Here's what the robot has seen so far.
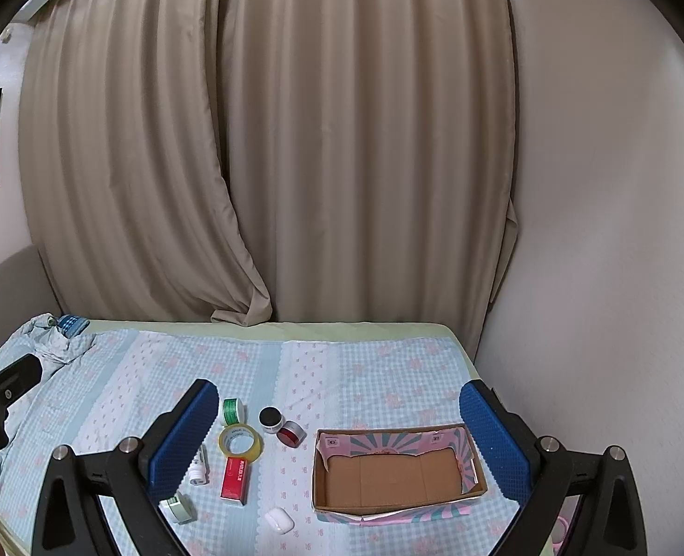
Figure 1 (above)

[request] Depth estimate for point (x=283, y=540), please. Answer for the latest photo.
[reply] about 13.5 inches
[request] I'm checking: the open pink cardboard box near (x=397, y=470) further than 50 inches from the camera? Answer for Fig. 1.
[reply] no
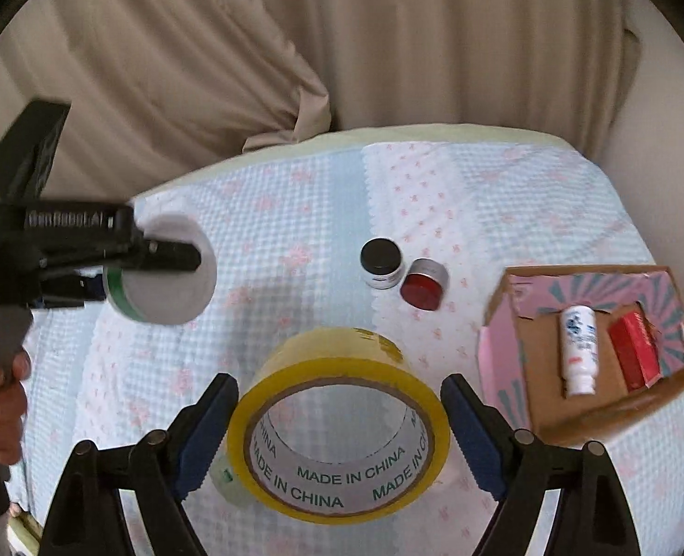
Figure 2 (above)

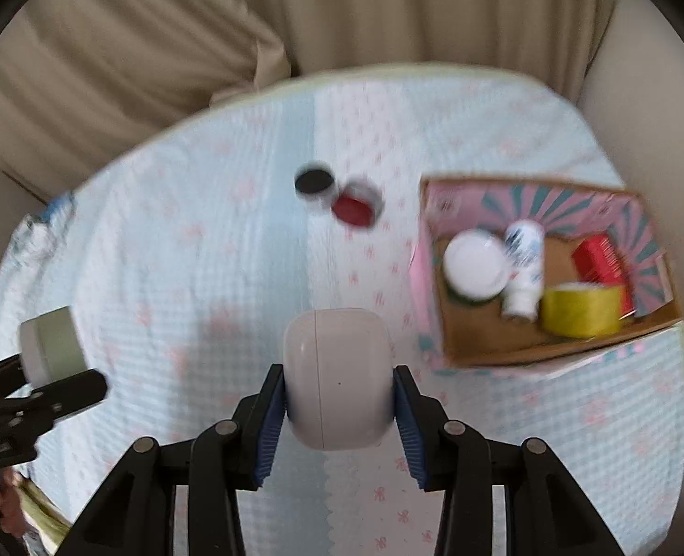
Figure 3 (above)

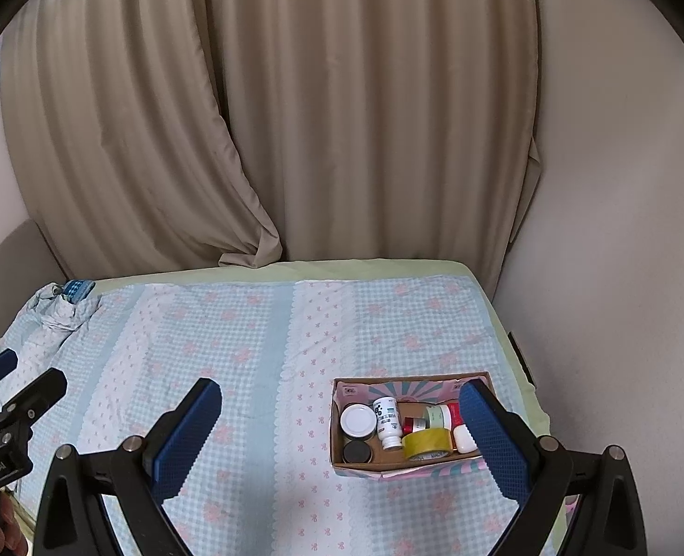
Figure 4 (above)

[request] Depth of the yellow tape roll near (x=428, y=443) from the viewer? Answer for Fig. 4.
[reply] about 15.6 inches
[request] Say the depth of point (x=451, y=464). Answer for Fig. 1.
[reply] about 18.7 inches
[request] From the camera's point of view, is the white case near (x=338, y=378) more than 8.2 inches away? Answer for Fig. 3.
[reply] no
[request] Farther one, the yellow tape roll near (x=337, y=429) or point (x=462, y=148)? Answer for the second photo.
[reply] point (x=462, y=148)
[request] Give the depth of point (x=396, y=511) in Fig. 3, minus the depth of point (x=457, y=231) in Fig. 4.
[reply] -27.8 inches
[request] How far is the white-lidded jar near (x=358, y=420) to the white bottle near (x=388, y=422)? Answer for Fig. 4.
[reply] about 2.3 inches
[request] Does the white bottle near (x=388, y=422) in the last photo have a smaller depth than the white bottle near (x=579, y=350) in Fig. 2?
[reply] no
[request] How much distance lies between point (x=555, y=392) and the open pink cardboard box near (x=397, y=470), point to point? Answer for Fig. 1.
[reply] about 18.1 inches
